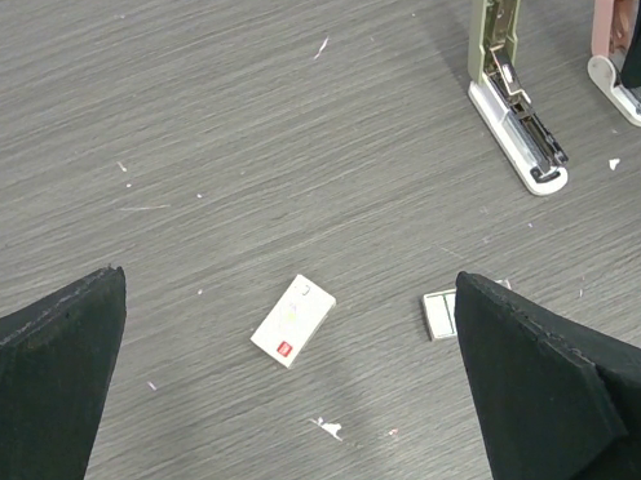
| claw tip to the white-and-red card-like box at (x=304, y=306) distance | 22.3cm |
